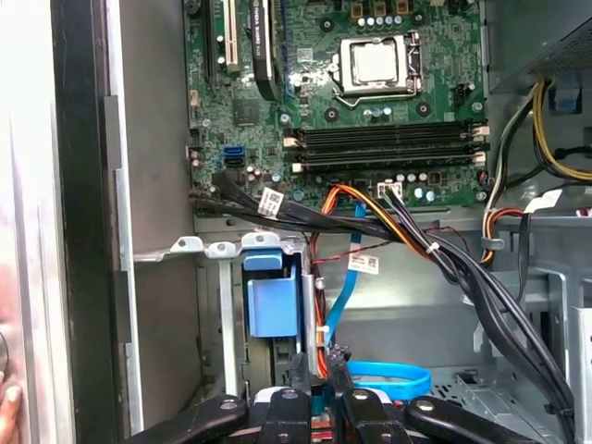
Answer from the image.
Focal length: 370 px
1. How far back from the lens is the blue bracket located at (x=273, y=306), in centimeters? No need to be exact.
17 cm
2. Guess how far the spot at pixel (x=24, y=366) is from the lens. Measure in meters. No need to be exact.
0.34 m
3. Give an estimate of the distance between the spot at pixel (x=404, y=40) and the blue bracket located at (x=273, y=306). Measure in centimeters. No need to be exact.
25 cm
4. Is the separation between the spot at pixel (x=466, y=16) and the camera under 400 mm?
Yes
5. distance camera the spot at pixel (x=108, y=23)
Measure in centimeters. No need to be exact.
16 cm
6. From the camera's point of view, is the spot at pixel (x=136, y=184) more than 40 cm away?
No
